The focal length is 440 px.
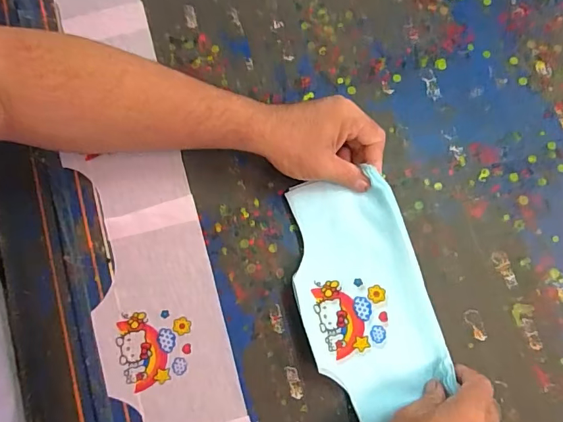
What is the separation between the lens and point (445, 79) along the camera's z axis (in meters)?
0.538

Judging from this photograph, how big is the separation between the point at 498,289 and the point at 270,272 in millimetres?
248

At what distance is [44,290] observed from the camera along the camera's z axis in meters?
0.477

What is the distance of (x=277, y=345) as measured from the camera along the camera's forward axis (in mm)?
456

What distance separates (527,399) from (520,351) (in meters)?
0.048

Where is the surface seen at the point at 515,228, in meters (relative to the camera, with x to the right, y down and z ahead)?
(0.260, 0.020, 0.489)

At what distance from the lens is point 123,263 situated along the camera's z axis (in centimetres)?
47.6

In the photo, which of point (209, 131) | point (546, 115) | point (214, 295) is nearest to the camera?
point (209, 131)

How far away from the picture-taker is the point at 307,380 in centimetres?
44.7

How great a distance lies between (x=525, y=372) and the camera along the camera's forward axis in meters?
0.449

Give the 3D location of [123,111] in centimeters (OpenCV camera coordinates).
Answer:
(-14.0, -8.7, 39.2)

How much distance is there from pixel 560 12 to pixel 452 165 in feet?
0.813

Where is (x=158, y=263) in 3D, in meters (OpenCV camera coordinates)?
(-0.136, 0.058, 0.478)

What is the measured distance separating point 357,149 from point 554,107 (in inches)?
9.76

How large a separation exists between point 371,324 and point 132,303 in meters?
0.257

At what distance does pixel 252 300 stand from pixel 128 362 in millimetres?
146

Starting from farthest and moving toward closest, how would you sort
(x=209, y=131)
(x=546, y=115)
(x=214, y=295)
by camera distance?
(x=546, y=115) > (x=214, y=295) > (x=209, y=131)

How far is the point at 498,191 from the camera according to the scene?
49.9 centimetres

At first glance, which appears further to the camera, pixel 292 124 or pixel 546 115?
pixel 546 115

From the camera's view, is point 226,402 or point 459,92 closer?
point 226,402

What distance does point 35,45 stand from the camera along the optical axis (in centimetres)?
35.3

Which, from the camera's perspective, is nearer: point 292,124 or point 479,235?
point 292,124

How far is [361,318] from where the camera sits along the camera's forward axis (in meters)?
0.451
